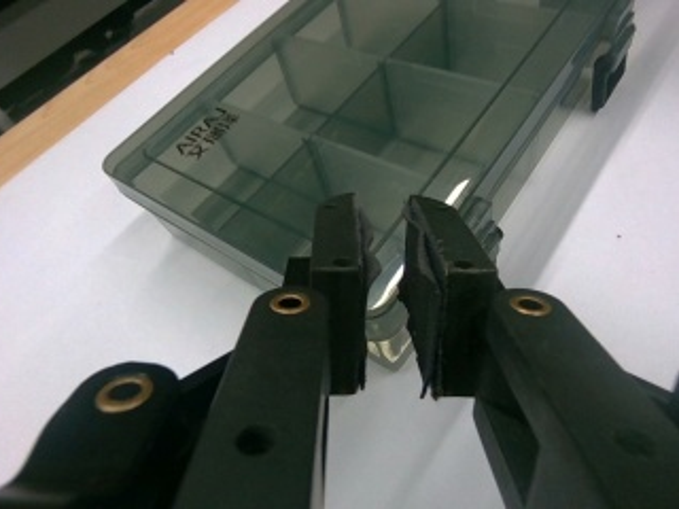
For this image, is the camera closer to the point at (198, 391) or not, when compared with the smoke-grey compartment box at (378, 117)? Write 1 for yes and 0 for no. 1
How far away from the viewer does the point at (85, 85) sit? 36.1 centimetres
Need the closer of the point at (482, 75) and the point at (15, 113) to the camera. The point at (482, 75)
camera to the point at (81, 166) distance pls 26.5 centimetres
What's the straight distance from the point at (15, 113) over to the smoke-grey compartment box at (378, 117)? 178.9 centimetres
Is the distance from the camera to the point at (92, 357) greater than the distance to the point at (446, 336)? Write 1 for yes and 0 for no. 1
